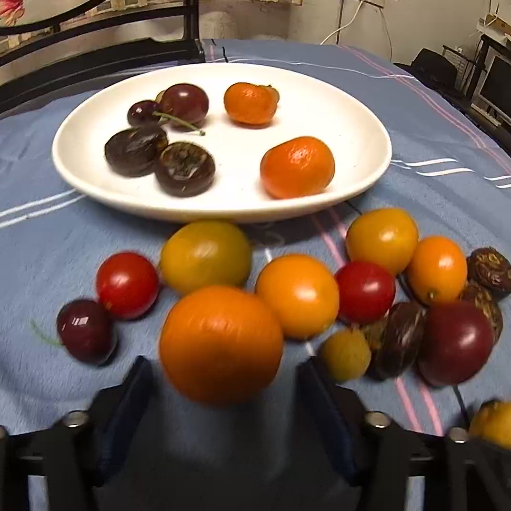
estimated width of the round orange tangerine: 43 mm
